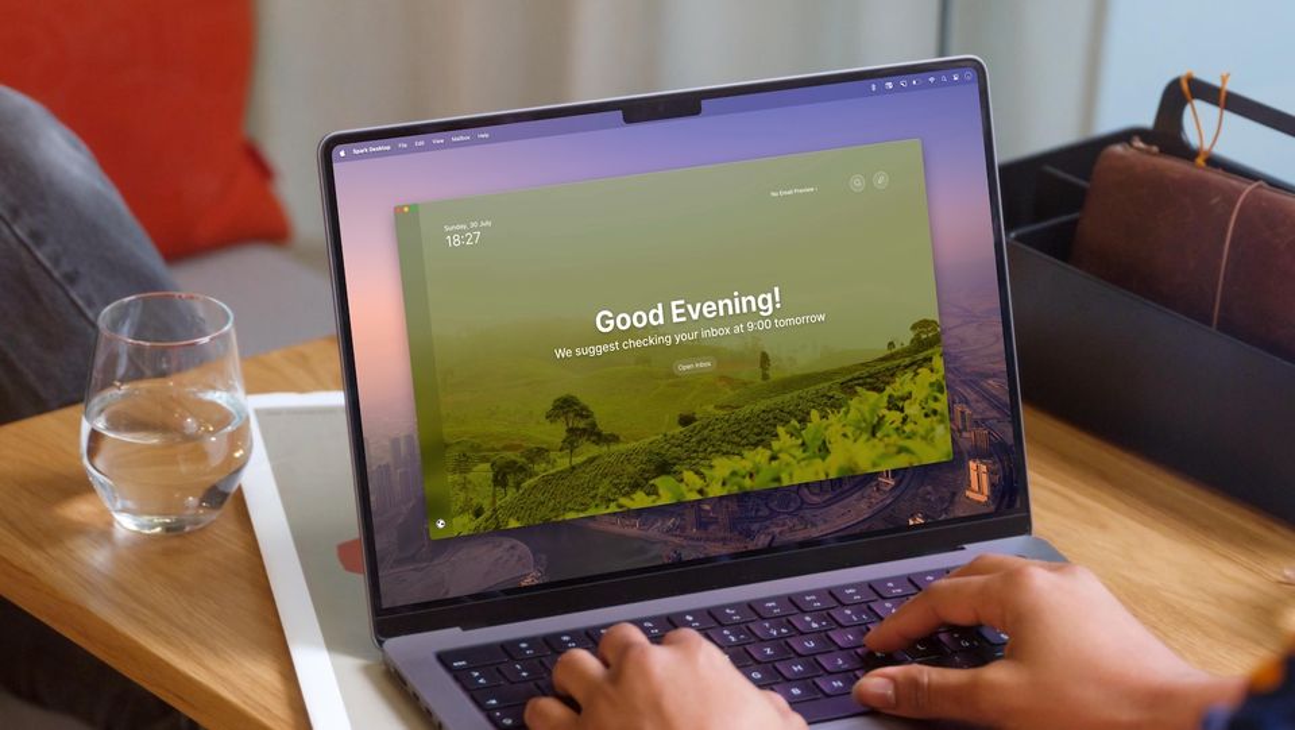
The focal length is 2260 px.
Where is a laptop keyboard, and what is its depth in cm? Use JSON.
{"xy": [754, 647], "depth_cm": 105.6}
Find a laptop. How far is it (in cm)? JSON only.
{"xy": [680, 377], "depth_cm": 110.6}
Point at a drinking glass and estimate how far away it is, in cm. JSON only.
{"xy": [165, 410], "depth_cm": 114.9}
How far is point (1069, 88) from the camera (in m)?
1.684
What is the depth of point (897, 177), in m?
1.130
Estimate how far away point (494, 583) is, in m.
1.080
